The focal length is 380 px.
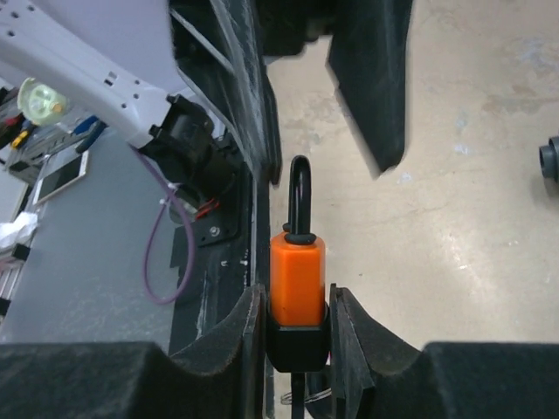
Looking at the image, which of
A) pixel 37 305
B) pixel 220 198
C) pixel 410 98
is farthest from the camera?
pixel 37 305

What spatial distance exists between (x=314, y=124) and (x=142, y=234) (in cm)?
32.1

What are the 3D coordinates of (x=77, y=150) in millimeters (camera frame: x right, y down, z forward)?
(-446, -130, 869)

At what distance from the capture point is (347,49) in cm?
14.8

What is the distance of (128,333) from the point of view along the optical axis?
20.79 inches

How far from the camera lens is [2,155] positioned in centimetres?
164.8

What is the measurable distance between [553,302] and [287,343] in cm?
28.8

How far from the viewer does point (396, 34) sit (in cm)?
12.5

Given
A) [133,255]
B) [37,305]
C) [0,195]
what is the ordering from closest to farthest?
[133,255]
[37,305]
[0,195]

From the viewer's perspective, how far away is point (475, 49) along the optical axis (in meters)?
0.471

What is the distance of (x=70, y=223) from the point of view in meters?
0.754

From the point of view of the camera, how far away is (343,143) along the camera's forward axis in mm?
508

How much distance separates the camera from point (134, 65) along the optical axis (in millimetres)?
747

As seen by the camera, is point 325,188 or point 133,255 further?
point 133,255

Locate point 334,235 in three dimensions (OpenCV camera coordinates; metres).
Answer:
(0.065, 0.030, 0.445)

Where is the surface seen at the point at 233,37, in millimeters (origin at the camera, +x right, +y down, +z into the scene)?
(-14, -55, 122)

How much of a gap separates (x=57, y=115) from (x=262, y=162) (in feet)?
3.183

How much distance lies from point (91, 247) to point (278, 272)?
642 mm

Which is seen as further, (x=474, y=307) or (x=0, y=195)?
(x=0, y=195)

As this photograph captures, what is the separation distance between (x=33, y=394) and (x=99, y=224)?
2.389ft

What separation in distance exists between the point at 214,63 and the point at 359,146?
1.168 ft

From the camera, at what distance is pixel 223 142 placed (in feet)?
1.994

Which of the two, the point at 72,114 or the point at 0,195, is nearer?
the point at 72,114
